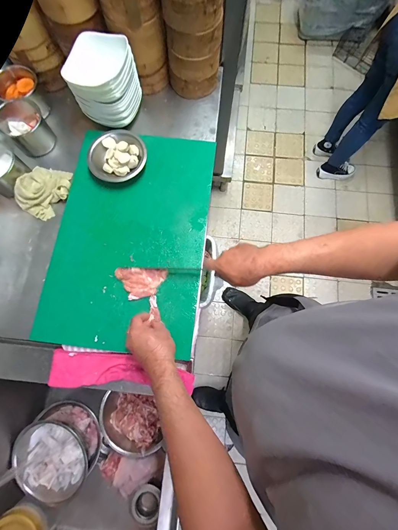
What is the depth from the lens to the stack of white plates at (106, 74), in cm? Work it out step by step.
Edges: (104, 32), (104, 126)
Actual size parallel to the image plane ≈ 24.4 cm
Size in the image = 126 - 32 = 94 px
Focal length ≈ 240 px
Distance = focal length · actual size / size in the image = 240 · 24.4 / 94 = 62.3 cm
